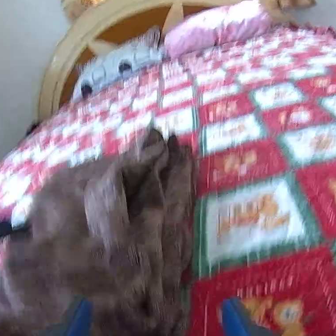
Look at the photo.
Input: Which has the lower depth value, the spot at pixel x=332, y=316 or the spot at pixel x=332, y=47?
Output: the spot at pixel x=332, y=316
Input: The spot at pixel x=7, y=71 vs the spot at pixel x=227, y=1: is the first one nearer the camera?
Output: no
Input: Would you say the spot at pixel x=159, y=17 lies more than 3800mm from where the camera is?
Output: no
Input: Tell me the distance from the camera to the spot at pixel x=100, y=153. (in millimeters)
Output: 501mm
Input: Judge whether the spot at pixel x=136, y=81 lies more than 490mm away from the camera.
Output: yes
Input: Distance, the spot at pixel x=332, y=47 to the spot at pixel x=136, y=81, in millimeters?
Output: 790mm
